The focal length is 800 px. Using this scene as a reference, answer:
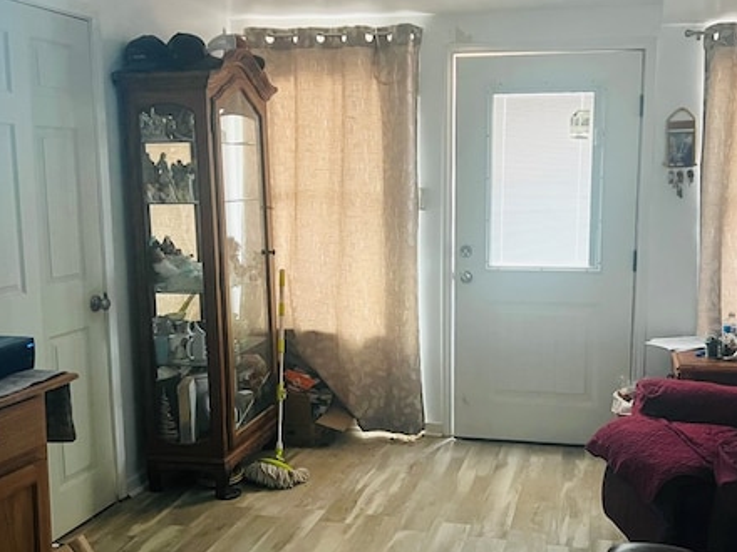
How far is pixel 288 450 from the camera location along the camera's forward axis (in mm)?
4103

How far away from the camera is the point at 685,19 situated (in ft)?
11.7

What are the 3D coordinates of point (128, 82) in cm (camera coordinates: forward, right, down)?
(330, -96, -77)

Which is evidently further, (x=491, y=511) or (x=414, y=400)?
(x=414, y=400)

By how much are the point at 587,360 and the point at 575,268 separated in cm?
47

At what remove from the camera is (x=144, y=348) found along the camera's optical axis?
346cm

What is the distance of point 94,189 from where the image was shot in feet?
10.6

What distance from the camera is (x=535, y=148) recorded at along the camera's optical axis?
12.8ft

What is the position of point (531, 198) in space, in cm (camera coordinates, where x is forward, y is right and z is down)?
(394, 81, -39)

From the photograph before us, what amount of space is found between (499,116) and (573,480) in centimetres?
178

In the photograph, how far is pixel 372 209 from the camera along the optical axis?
4079 millimetres

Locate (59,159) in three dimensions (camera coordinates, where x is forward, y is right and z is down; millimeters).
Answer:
(3059, -1136, -429)

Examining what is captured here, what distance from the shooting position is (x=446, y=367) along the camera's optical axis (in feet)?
13.7

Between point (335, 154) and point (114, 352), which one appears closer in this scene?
point (114, 352)

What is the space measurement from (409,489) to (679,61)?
7.63 feet

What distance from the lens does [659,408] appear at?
2.84 metres

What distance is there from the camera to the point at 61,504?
310 centimetres

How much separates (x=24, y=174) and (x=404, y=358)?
2.01 m

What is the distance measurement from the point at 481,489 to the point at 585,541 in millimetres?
631

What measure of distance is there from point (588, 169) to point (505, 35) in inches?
30.3

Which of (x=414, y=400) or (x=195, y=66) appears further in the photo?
(x=414, y=400)
